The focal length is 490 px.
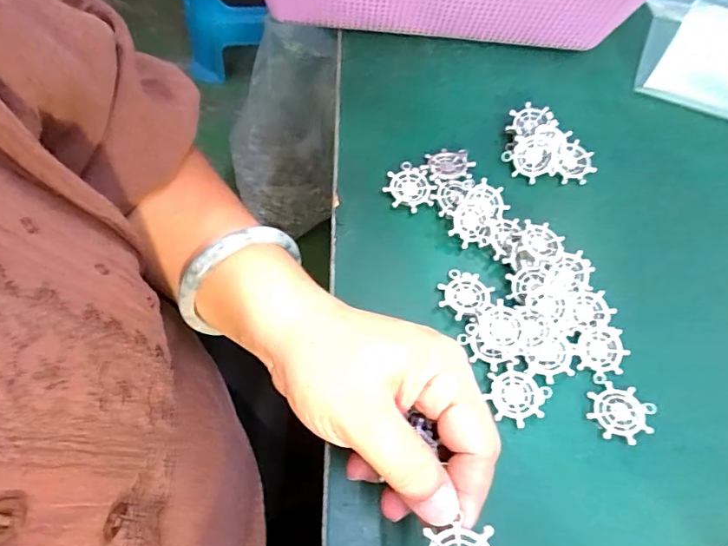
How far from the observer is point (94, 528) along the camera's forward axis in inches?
5.82

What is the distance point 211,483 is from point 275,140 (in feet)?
3.145

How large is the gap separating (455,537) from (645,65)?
0.363 m

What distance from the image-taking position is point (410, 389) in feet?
0.639

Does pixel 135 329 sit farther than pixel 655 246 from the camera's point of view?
No

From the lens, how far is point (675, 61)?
1.212 ft

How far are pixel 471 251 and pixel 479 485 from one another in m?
0.158

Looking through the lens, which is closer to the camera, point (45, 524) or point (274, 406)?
point (45, 524)

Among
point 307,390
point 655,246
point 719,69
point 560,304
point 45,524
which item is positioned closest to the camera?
point 45,524

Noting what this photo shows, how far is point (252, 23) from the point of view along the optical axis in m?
1.121

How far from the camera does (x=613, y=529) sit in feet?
0.838

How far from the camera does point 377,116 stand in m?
0.339

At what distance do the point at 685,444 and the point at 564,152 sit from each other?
189 millimetres

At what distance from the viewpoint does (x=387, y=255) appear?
1.005 feet

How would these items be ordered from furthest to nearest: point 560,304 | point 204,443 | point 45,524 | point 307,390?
point 560,304 > point 204,443 > point 307,390 > point 45,524

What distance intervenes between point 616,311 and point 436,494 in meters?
0.179

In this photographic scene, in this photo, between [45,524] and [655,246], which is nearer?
[45,524]

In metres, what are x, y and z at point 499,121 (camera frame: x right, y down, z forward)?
(0.092, -0.104, 0.356)

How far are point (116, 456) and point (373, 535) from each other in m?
0.138

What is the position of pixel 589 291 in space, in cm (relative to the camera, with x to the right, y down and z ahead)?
(13.5, 1.2, 30.7)

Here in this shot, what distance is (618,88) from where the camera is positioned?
0.384 meters

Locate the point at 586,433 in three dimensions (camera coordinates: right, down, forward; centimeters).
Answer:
(12.1, 8.9, 27.4)

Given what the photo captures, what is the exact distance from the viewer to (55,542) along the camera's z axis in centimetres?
13.7
